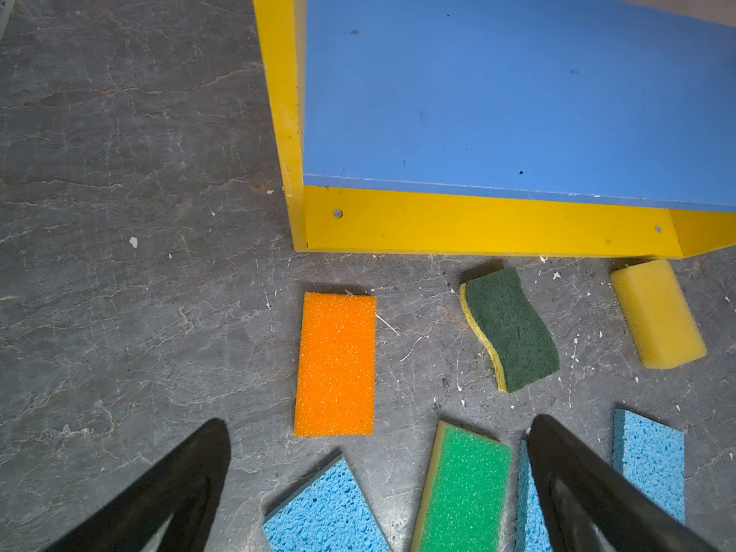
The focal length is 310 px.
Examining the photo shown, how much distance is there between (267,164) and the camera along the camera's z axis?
1.098 feet

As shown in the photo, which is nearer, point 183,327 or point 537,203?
point 183,327

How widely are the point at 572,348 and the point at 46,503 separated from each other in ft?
1.611

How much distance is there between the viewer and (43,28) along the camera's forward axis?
12.91 inches

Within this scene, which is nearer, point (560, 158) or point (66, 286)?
point (560, 158)

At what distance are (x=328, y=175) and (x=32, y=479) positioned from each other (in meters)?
0.311

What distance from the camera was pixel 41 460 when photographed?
25.3 cm

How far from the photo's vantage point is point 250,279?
0.306 meters

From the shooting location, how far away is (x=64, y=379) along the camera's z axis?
0.266m

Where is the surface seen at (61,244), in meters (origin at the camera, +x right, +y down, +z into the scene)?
(-0.274, -0.027, 0.287)

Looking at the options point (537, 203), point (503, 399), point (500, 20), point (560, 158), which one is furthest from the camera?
point (537, 203)

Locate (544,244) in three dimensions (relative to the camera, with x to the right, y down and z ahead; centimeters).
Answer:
(21.1, -3.7, 35.9)

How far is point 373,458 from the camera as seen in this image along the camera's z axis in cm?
28.8

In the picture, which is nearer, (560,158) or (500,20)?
(560,158)

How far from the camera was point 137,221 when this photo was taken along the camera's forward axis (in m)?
0.302

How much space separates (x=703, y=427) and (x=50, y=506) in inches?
25.08

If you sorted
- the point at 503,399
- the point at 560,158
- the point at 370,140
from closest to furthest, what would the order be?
the point at 370,140, the point at 560,158, the point at 503,399

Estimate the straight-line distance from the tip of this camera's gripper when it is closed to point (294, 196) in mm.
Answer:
155

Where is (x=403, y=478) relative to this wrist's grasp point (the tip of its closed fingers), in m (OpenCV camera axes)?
(0.029, 0.126, 0.192)

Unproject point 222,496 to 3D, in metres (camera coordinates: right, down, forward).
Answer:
(-0.119, 0.168, 0.265)

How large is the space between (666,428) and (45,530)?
0.565 meters

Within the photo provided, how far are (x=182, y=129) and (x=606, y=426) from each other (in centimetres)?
54.4

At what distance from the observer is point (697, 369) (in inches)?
14.46

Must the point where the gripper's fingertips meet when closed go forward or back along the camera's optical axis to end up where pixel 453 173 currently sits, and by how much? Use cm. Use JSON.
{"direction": "forward", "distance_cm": 10.5}

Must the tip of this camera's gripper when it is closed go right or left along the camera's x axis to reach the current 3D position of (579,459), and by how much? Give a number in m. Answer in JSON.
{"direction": "right", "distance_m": 0.047}

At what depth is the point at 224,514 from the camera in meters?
0.263

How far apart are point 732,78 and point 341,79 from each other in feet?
1.265
